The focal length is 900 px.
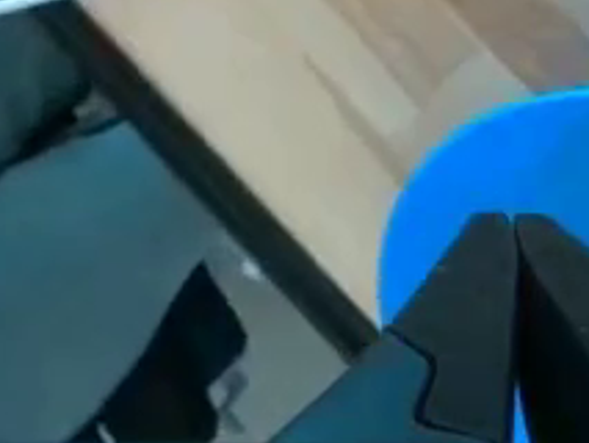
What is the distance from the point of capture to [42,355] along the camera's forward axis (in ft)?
2.556

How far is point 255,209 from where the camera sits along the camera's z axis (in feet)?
0.963

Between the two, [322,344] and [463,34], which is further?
[322,344]

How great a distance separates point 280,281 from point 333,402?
232 millimetres

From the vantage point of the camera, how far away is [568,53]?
0.213 metres

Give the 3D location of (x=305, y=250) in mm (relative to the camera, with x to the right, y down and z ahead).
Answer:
(4, 9, 291)

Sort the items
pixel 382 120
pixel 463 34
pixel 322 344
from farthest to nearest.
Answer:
1. pixel 322 344
2. pixel 382 120
3. pixel 463 34

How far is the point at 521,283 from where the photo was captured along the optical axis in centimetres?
8.9

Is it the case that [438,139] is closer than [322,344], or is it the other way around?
[438,139]

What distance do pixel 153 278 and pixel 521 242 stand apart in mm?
699

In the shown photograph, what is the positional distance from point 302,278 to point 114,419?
60.9 centimetres

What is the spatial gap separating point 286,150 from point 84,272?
517 mm

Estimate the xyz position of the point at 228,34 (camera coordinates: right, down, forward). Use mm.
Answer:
(-19, -55, 269)

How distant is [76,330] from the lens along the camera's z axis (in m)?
0.776

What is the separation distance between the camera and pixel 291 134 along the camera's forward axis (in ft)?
0.897

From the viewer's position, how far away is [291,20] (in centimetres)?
25.5

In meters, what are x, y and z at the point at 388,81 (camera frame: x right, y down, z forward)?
(0.026, -0.038, 0.246)

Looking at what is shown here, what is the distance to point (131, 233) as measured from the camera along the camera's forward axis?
0.768 meters

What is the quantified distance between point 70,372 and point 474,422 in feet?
2.492

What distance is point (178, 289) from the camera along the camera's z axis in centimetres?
79.6

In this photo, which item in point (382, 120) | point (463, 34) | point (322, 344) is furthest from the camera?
point (322, 344)

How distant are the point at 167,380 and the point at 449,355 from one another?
0.788m
